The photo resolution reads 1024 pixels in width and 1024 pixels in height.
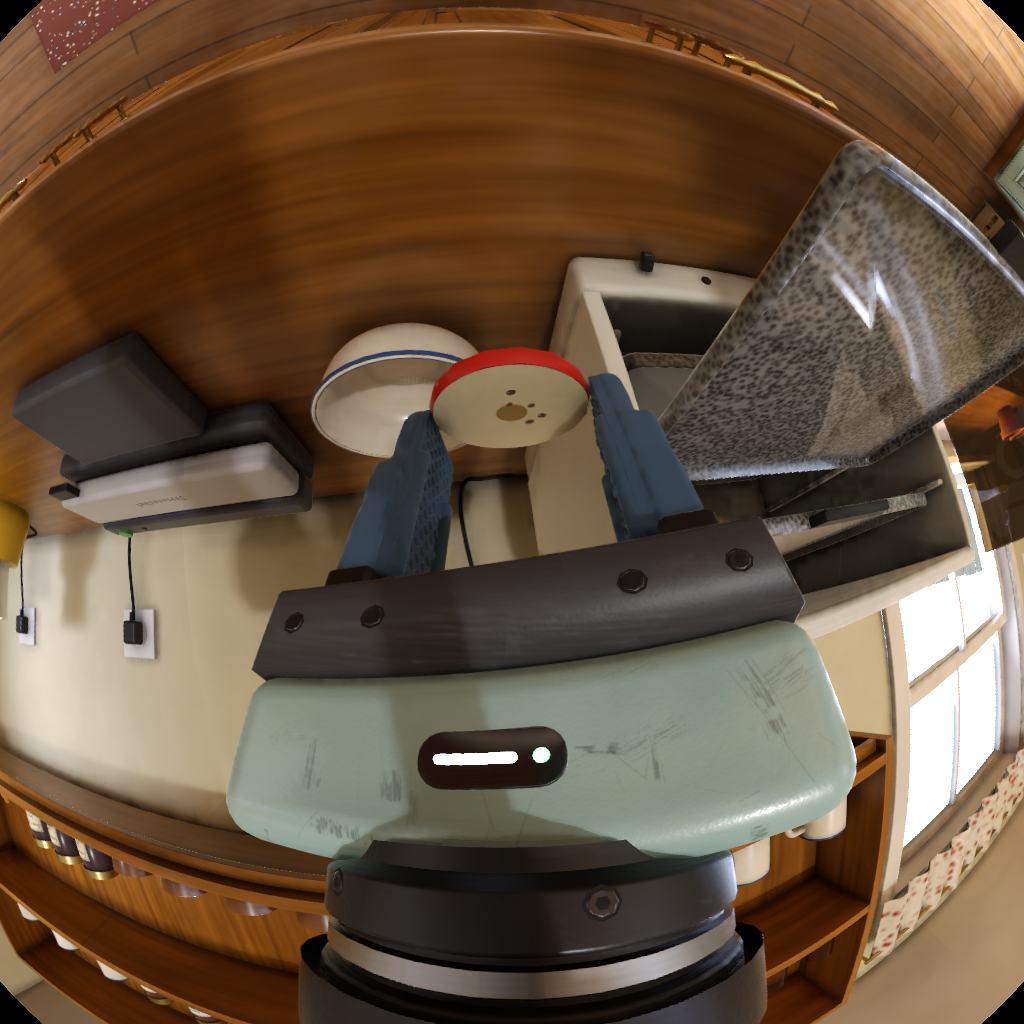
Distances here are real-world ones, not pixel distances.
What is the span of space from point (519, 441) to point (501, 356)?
0.167ft

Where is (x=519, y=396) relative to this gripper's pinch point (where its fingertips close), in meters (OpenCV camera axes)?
(0.001, -0.005, -0.019)

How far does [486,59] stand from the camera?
4.38 inches

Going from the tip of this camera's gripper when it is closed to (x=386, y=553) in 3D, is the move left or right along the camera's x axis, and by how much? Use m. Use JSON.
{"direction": "left", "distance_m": 0.031}

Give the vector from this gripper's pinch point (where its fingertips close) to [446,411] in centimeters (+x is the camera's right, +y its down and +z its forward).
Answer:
(-2.3, -0.2, -1.4)

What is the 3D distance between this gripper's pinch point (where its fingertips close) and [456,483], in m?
0.469

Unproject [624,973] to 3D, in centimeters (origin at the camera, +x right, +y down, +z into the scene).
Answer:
(1.1, 4.5, 2.1)

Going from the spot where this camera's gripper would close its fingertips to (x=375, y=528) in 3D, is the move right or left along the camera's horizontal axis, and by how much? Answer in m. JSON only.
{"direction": "left", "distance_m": 0.035}

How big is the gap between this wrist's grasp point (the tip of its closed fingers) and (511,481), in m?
0.469

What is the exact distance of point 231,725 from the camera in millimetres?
470

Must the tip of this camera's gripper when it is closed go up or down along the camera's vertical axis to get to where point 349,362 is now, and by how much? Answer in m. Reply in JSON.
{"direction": "up", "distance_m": 0.063}

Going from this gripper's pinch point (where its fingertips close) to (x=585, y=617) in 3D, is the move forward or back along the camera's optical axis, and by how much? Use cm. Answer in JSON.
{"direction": "back", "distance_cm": 9.1}

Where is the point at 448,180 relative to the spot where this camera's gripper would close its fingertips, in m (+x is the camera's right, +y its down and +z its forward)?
(-0.037, -0.152, 0.030)

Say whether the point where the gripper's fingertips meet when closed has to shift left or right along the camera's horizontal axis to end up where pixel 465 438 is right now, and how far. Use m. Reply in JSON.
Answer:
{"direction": "left", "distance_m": 0.019}

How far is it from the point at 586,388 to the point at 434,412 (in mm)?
51

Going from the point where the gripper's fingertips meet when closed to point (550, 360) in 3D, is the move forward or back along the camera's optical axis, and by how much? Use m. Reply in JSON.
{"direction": "back", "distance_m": 0.033}

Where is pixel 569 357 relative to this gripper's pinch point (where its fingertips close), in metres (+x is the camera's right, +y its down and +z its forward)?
(0.039, -0.077, 0.129)

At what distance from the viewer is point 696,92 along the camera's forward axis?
0.406 feet

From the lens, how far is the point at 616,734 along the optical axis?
0.044 metres

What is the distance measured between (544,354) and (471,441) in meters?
0.052
